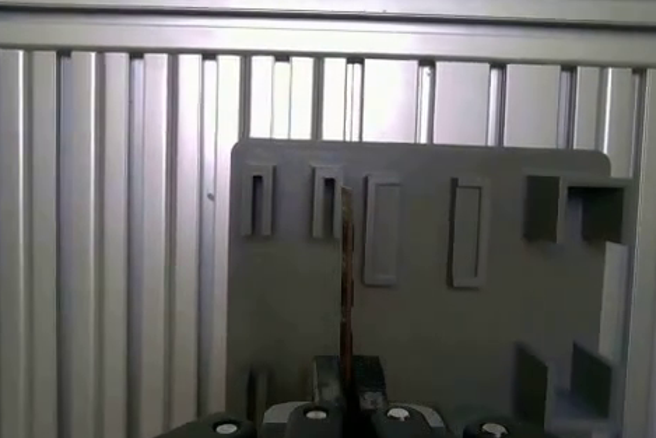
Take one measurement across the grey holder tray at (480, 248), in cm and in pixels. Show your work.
Physical size ≈ 20.4 cm
Edges: (230, 275), (600, 289)
Size in pixels = sqrt((600 - 230)^2 + (289 - 275)^2) = 370 px
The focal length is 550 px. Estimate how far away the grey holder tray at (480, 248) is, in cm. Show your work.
Depth = focal length * physical size / size in pixels = 550 * 20.4 / 370 = 30.3 cm
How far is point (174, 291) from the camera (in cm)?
30.6
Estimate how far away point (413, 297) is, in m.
0.300
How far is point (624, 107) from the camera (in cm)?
30.4
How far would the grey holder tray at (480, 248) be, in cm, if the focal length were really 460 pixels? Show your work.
Depth = focal length * physical size / size in pixels = 460 * 20.4 / 370 = 25.4 cm
